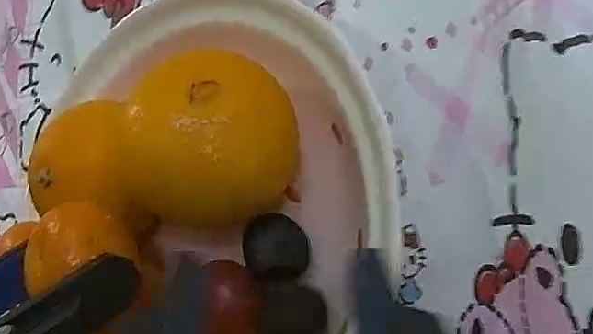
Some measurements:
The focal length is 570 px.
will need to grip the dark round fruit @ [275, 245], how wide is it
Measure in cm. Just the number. 2.2
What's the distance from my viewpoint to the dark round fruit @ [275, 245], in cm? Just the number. 18.4
